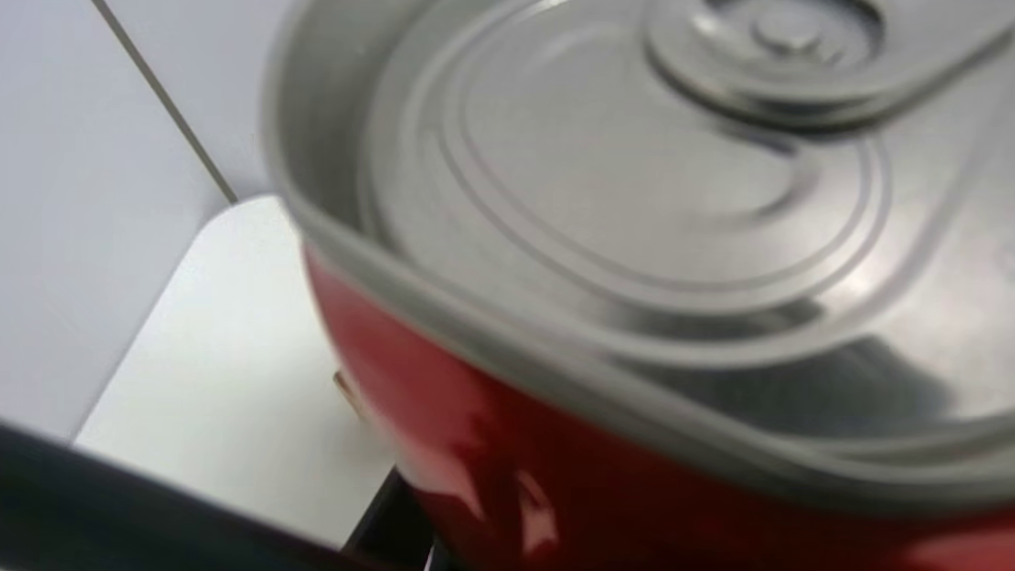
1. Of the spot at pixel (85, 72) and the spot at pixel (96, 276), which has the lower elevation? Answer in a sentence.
Of the spot at pixel (85, 72) and the spot at pixel (96, 276), the spot at pixel (96, 276) is lower.
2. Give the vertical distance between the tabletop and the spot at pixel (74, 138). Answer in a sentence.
Measured up from the tabletop, the spot at pixel (74, 138) is at 65 mm.
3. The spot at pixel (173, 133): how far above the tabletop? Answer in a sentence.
Measured up from the tabletop, the spot at pixel (173, 133) is at 37 mm.
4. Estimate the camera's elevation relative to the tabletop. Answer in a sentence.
The lens's height over the tabletop is 215 mm.
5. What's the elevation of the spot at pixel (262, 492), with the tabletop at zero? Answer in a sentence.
Relative to the tabletop, the height of the spot at pixel (262, 492) is 0 mm.
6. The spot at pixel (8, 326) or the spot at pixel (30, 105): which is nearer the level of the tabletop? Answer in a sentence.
Of the spot at pixel (8, 326) and the spot at pixel (30, 105), the spot at pixel (8, 326) is lower.
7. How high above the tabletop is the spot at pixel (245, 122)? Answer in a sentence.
The spot at pixel (245, 122) is 31 mm above the tabletop.
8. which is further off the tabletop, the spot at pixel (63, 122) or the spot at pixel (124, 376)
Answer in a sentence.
Of the spot at pixel (63, 122) and the spot at pixel (124, 376), the spot at pixel (63, 122) is higher.
